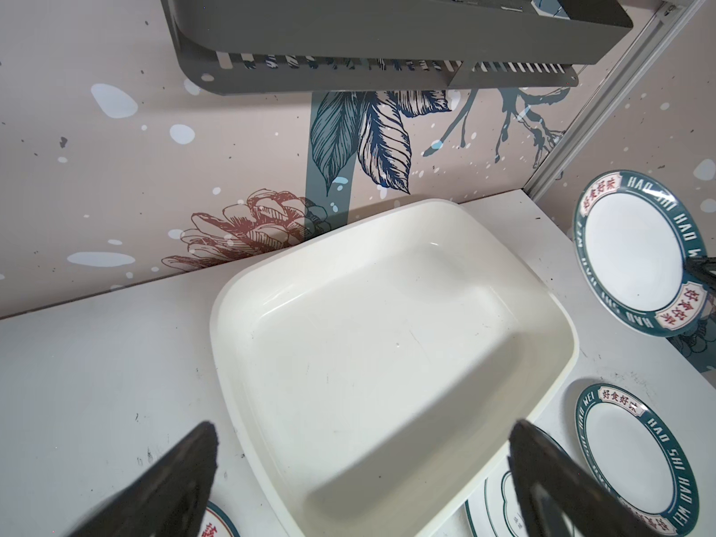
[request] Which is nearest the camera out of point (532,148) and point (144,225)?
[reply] point (144,225)
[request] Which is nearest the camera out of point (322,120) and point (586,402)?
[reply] point (322,120)
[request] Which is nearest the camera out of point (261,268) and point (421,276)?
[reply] point (261,268)
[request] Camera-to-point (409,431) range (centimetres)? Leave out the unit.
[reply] 40.0
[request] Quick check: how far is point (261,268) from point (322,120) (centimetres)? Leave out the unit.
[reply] 20.3
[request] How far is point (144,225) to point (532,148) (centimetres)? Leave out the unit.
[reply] 77.9
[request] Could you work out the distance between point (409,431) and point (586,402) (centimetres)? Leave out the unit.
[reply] 30.4
